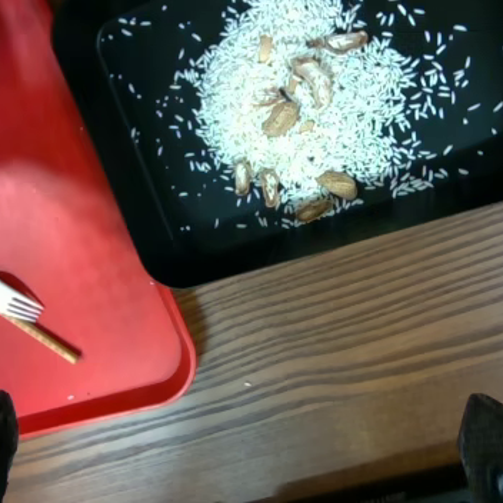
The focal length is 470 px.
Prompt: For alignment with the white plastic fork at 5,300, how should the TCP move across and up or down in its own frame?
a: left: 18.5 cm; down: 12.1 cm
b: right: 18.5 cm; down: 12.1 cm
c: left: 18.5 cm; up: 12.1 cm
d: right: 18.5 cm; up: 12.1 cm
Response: a: left: 18.5 cm; down: 12.1 cm

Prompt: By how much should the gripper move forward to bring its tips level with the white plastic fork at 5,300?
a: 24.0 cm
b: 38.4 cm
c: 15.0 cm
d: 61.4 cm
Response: a: 24.0 cm

